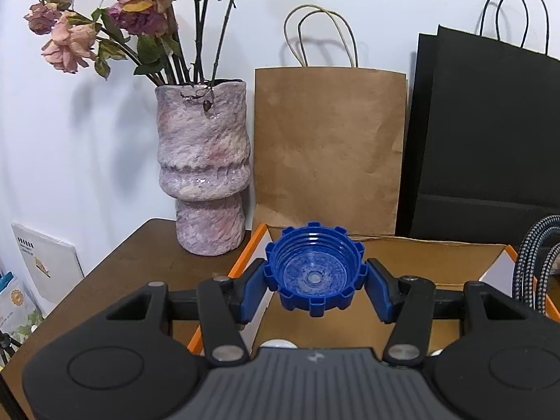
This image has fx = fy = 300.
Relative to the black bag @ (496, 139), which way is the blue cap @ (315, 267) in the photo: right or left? Left.
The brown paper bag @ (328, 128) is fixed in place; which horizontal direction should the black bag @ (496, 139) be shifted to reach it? Left.
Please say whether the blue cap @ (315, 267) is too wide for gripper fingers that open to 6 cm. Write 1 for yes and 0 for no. 0
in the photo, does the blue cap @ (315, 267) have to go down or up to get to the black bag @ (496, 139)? Up.
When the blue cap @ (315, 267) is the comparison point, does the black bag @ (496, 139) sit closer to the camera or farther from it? Farther.
